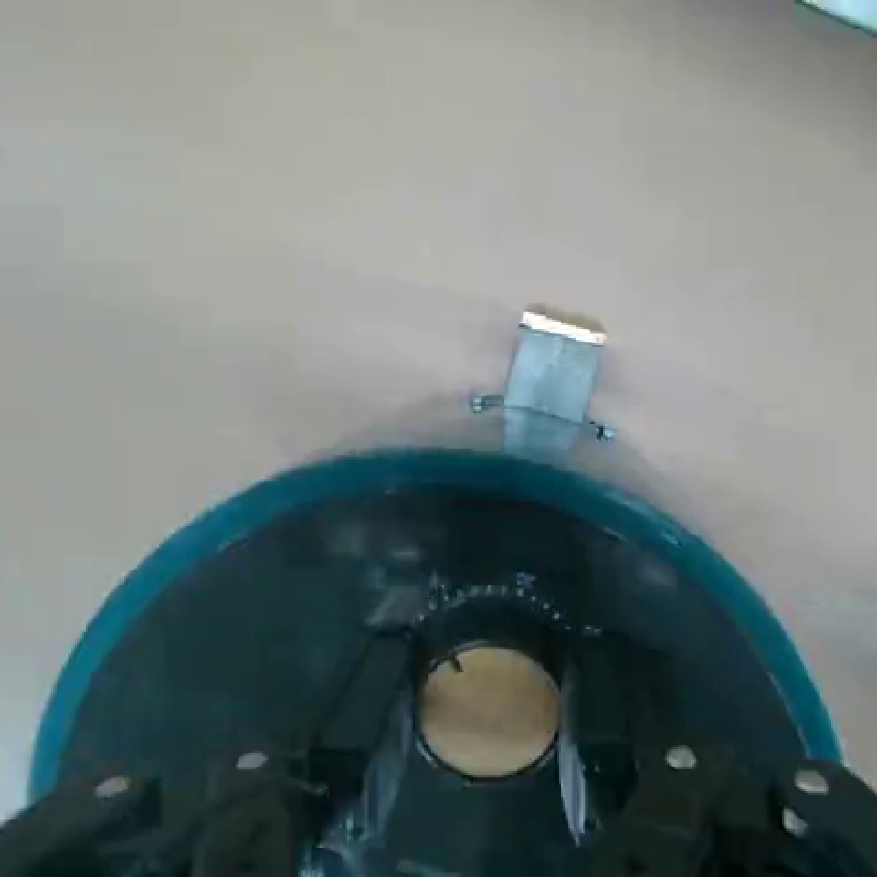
the round gold-tan knob seen at (486, 706), width
[centimetres] Roughly is fine. Tell me briefly. Answer: The round gold-tan knob seen at (486, 706): about 3 cm.
